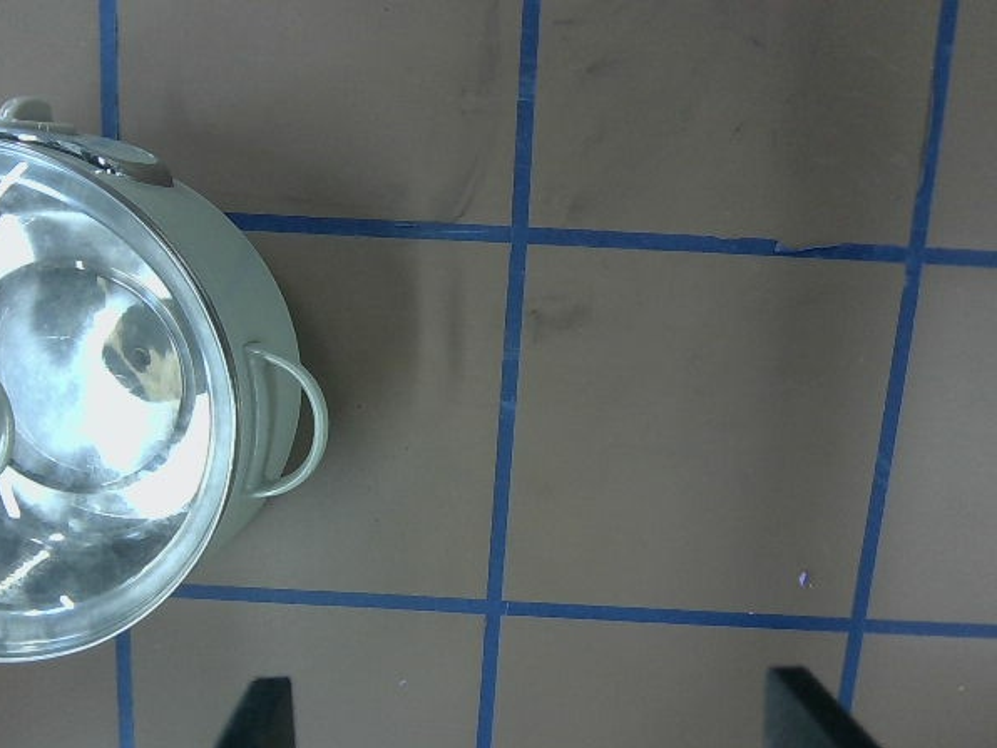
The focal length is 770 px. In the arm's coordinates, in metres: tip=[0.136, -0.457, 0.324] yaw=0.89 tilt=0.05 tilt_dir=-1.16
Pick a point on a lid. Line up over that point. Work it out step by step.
Lid: pixel (72, 342)
Where the gripper would land: (497, 424)
Gap right in the picture: about -0.213 m
Gap up in the picture: about 0.061 m
Picture right, in the arm's axes = (cos(yaw), sin(yaw)) = (cos(0.89), sin(0.89)) = (0.629, 0.777)
Picture up, in the arm's axes = (-sin(yaw), cos(yaw)) = (-0.777, 0.629)
Move = gap right * picture right + gap up * picture up = -0.213 * (0.629, 0.777) + 0.061 * (-0.777, 0.629) = (-0.181, -0.127) m
Goal = tip + move = (0.136, -0.457) + (-0.181, -0.127) = (-0.045, -0.584) m
Length of the move = sqrt((-0.181)^2 + (-0.127)^2) = 0.221 m
Lined up before moving (within 0.02 m)? 0.221 >= 0.02, so no
